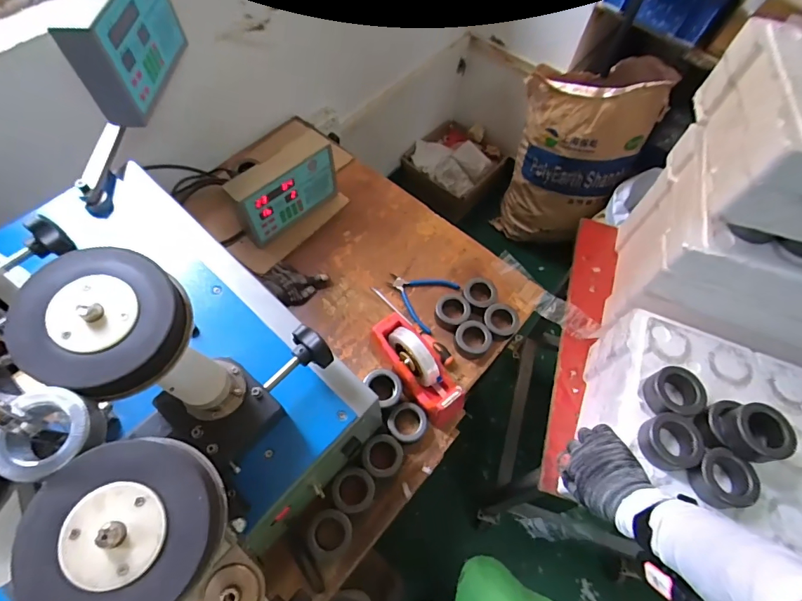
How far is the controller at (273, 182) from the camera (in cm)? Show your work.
Edges: (238, 218), (332, 152)
Actual size ~ 24.1 cm
Size in pixels = sqrt((332 - 238)**2 + (218 - 152)**2) = 115 px
Focal length ~ 430 px
Distance = focal length * actual size / size in pixels = 430 * 24.1 / 115 = 90.1 cm
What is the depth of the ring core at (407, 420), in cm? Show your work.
Edges: (407, 401), (407, 444)
Actual size ~ 7.6 cm
Size in pixels = 444 - 401 = 43 px
Distance = focal length * actual size / size in pixels = 430 * 7.6 / 43 = 76.0 cm
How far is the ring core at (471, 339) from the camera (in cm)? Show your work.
Edges: (473, 319), (473, 358)
Actual size ~ 7.6 cm
Size in pixels = 358 - 319 = 39 px
Distance = focal length * actual size / size in pixels = 430 * 7.6 / 39 = 83.8 cm
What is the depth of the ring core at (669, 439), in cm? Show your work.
Edges: (637, 442), (703, 442)
Actual size ~ 8.8 cm
Size in pixels = 703 - 637 = 66 px
Distance = focal length * actual size / size in pixels = 430 * 8.8 / 66 = 57.3 cm
